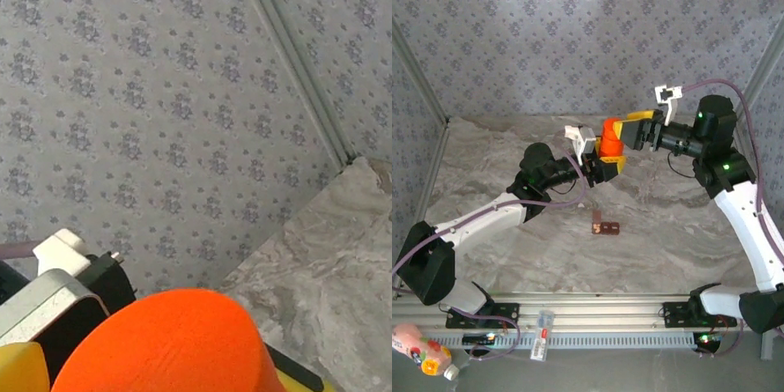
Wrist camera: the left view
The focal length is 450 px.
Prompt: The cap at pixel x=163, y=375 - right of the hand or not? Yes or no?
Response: no

